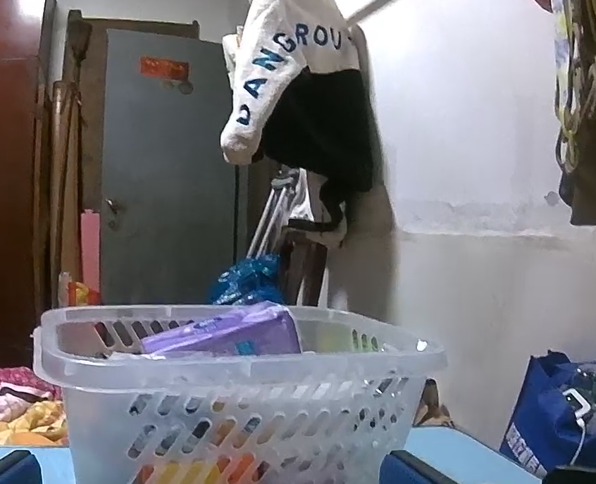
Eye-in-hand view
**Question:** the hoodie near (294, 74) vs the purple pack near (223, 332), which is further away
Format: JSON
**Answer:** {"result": "hoodie"}

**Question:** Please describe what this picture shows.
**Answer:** The picture shows a translucent plastic basket holding various items in the foreground of a room, with a closed door, a hanging garment and a blue bag in view.

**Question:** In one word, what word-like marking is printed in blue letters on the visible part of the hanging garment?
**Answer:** DANGROU

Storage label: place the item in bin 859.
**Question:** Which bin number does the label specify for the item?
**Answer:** The label specifies bin 859.

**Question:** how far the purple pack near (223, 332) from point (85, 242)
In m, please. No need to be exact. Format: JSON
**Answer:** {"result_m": 2.5}

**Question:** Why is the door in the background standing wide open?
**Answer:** It is not; the door is closed.

